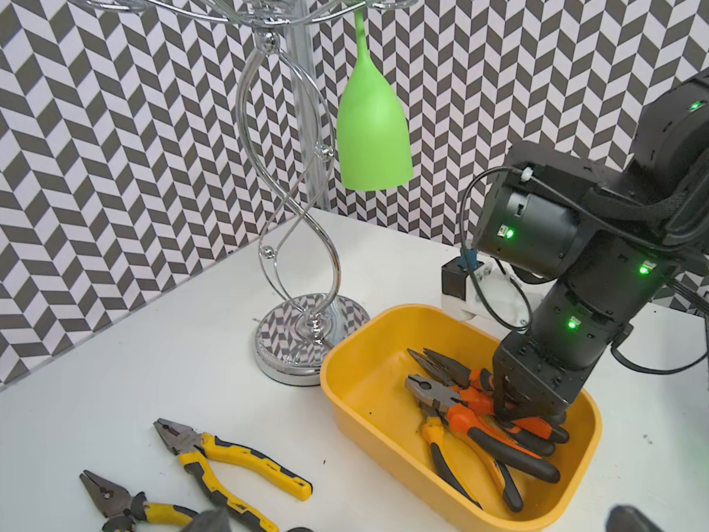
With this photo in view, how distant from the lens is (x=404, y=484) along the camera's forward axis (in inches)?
13.33

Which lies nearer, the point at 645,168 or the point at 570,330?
the point at 645,168

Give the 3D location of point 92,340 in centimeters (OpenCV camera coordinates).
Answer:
(-33.2, 9.3, 54.5)

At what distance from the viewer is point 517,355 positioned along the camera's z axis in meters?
0.297

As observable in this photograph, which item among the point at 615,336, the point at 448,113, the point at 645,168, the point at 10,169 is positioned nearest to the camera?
the point at 645,168

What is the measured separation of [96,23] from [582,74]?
609 mm

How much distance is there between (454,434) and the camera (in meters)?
0.371

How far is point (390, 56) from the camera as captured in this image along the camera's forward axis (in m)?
0.679

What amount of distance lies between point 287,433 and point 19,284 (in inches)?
14.28

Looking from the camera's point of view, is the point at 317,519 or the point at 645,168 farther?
the point at 317,519

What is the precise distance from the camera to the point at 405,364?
1.496ft

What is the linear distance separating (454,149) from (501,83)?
122 millimetres

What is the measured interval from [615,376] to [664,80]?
0.359 metres

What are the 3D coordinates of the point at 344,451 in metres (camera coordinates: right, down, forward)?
(-0.008, 0.168, 0.375)

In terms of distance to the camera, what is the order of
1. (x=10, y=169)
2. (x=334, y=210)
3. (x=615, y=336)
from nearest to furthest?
(x=615, y=336)
(x=10, y=169)
(x=334, y=210)

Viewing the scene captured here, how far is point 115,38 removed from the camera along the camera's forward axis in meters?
0.533

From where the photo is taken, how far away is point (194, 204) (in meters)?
0.668

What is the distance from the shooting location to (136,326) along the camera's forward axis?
0.562 metres

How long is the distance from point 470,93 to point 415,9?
0.468 ft

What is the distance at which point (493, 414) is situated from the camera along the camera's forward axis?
14.34 inches

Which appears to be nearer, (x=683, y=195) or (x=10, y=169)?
(x=683, y=195)

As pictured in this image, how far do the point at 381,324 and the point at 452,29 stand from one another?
0.439m

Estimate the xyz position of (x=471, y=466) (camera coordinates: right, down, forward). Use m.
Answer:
(0.109, 0.174, 0.350)
